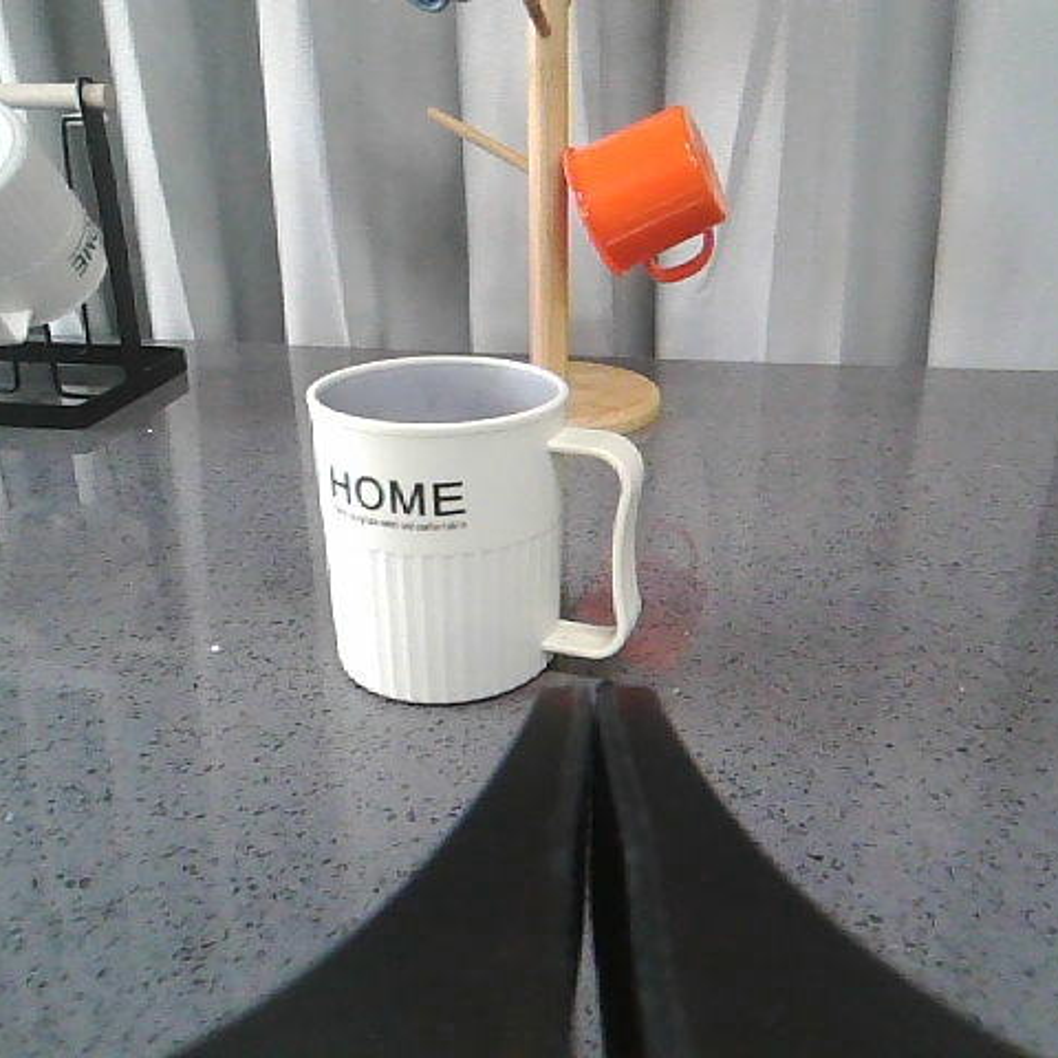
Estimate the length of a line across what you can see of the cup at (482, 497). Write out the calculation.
Real size ≈ 11.8 cm
Edges: (465, 355), (505, 688)
Size in the image = sqrt((505 - 465)^2 + (688 - 355)^2) = 335 px
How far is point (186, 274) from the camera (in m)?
0.784
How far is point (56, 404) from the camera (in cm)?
64.2
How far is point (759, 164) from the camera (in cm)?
68.8
